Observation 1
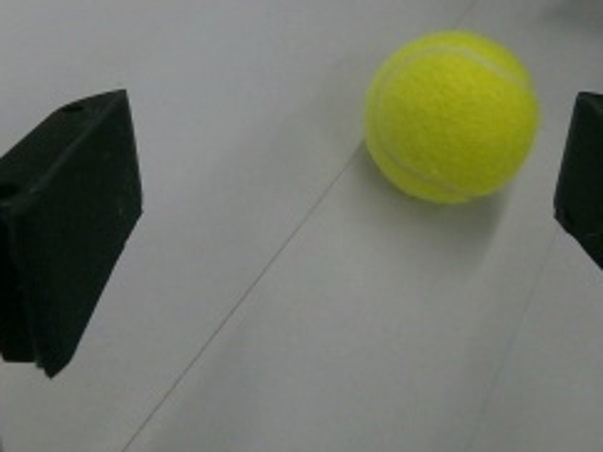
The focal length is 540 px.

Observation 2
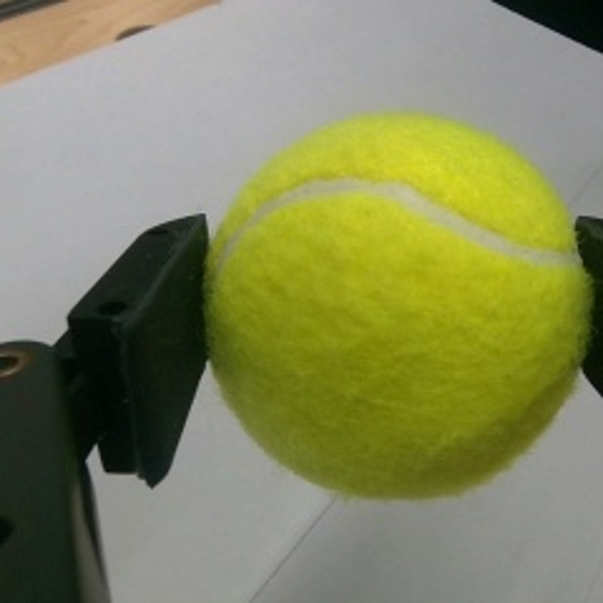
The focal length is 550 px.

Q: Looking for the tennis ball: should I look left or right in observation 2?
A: right
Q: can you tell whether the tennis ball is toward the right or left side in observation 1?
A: right
